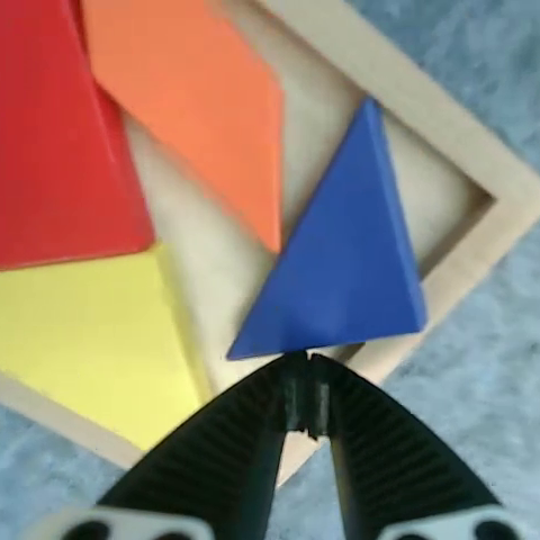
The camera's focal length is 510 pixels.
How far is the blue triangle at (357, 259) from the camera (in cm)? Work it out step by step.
Physical size ≈ 3.1 cm
Edges: (297, 227), (422, 294)
Size in the image = √((422 - 297)² + (294 - 227)²) = 142 px
Distance from the camera = focal length × physical size / size in the image = 510 × 3.1 / 142 = 11.1 cm
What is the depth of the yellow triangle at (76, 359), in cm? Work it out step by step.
Physical size ≈ 4.6 cm
Edges: (3, 372), (185, 342)
Size in the image = √((185 - 3)² + (372 - 342)²) = 184 px
Distance from the camera = focal length × physical size / size in the image = 510 × 4.6 / 184 = 12.8 cm
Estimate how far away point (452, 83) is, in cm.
10.3
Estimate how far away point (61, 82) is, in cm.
9.5
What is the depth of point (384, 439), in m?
0.09
